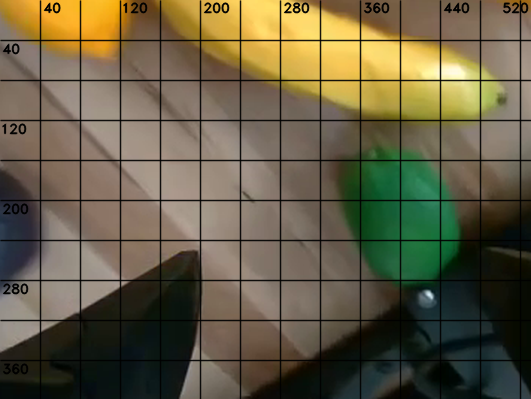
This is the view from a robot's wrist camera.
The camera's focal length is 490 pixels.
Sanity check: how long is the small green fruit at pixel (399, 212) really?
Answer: 6.9 centimetres
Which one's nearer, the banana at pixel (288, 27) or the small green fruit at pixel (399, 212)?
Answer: The banana
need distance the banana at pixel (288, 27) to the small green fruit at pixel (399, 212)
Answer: 8.6 centimetres
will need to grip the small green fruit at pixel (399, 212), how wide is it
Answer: 4.5 centimetres
